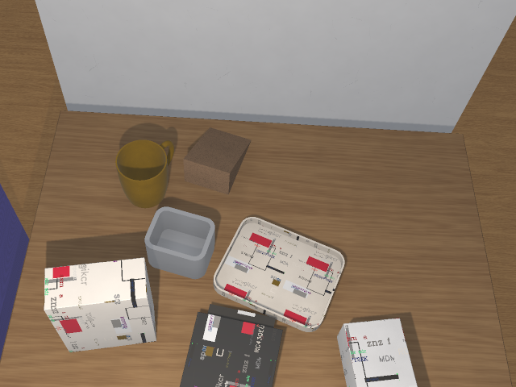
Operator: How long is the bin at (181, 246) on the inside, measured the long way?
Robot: about 8 centimetres
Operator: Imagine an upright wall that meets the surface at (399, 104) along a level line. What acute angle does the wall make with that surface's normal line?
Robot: about 90°
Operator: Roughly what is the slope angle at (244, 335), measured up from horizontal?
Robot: about 11°
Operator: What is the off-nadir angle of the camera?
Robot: about 32°
